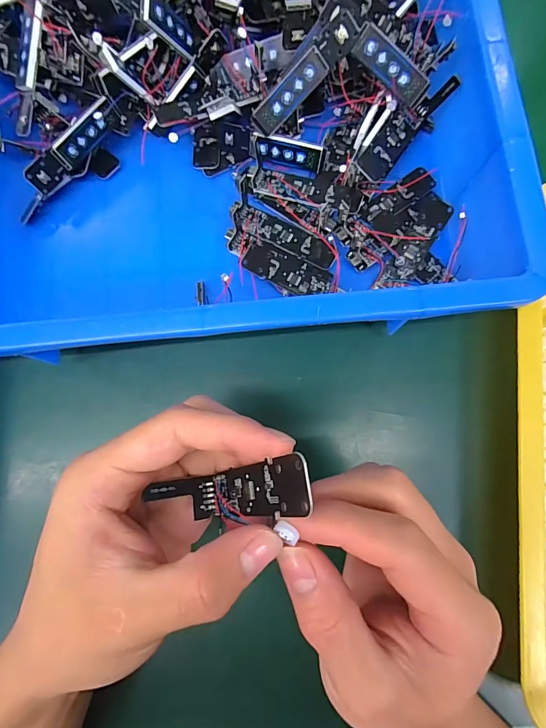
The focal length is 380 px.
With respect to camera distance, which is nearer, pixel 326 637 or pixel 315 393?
pixel 326 637

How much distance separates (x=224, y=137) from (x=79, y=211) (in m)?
0.119

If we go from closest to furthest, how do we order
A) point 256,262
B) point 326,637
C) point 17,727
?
point 326,637 → point 17,727 → point 256,262

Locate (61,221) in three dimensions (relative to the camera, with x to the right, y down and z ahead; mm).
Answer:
(-156, -105, 281)

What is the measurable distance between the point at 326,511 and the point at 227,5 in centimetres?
32.3

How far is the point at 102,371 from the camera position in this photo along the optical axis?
0.878 feet

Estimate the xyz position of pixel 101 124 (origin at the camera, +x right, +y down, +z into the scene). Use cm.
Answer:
(-11.9, -16.6, 26.6)

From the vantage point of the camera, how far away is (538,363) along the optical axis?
0.745ft

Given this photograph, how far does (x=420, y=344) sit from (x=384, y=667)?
0.618 ft

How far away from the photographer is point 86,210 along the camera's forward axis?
0.282 m

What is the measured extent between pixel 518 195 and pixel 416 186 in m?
0.081

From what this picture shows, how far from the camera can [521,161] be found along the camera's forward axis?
7.91 inches

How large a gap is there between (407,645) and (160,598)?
0.089 meters

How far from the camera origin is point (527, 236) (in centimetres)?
19.7

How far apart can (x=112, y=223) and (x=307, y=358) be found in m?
0.172

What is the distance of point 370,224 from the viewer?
265 millimetres

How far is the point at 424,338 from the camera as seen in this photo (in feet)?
0.863

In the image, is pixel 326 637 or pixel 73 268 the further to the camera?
pixel 73 268

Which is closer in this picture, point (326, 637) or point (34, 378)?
point (326, 637)

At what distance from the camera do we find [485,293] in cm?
19.3

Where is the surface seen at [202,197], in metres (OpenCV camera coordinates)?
(-0.051, -0.122, 0.280)

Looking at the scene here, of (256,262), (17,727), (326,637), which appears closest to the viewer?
(326,637)

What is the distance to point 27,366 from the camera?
0.266 m
